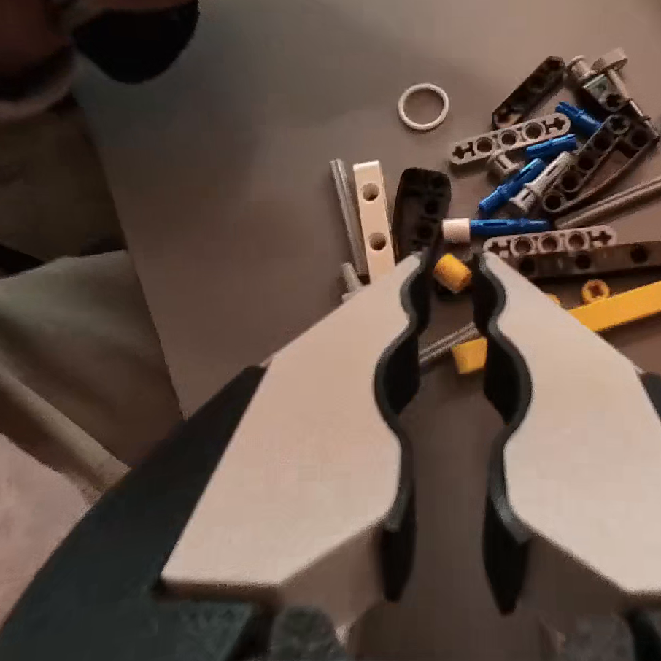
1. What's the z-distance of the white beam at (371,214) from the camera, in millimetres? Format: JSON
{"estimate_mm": 177}
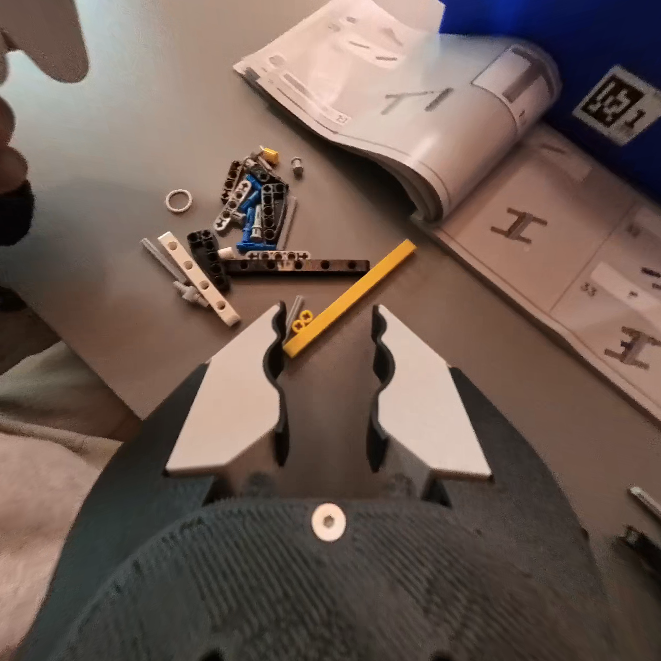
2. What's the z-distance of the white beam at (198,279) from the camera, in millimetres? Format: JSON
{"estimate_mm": 161}
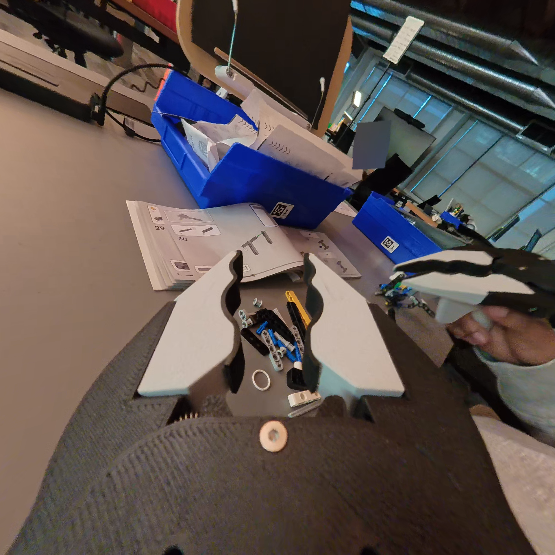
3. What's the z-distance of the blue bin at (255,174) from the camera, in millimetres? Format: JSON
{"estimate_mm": 299}
